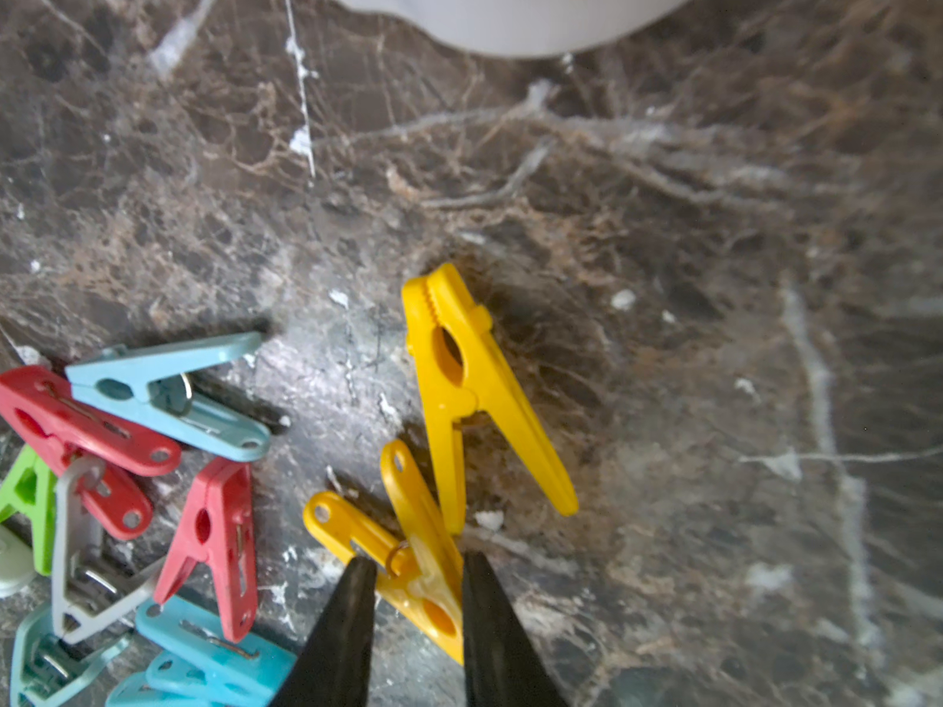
What two moves in the plane normal to the approach direction would put the TCP in line with the yellow clothespin near <421, 588>? Answer in cm.
Answer: right: 0.1 cm, down: 0.2 cm
